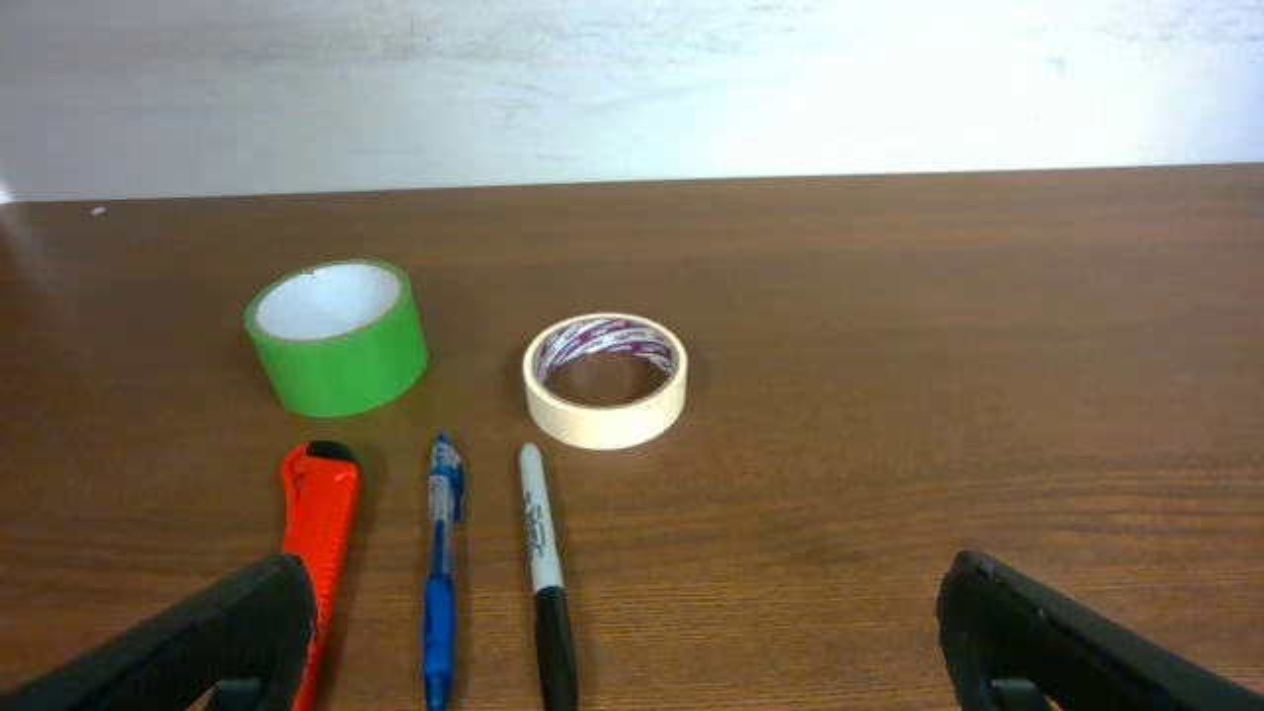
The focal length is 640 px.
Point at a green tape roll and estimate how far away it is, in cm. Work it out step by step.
Location: (352, 366)
Endpoints: (263, 364), (414, 313)
Span in the image = √((414 - 263)² + (364 - 313)²) = 159 px
Actual span ≈ 8.1 cm
Depth = focal length · actual span / span in the image = 640 · 8.1 / 159 = 32.6 cm
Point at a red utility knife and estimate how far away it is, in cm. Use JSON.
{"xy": [318, 471], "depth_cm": 30.4}
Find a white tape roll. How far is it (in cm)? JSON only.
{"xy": [595, 427], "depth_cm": 32.5}
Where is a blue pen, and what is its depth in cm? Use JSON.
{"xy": [445, 463], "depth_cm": 31.6}
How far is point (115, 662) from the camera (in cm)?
6.2
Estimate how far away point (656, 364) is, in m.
0.383
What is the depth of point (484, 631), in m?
0.256
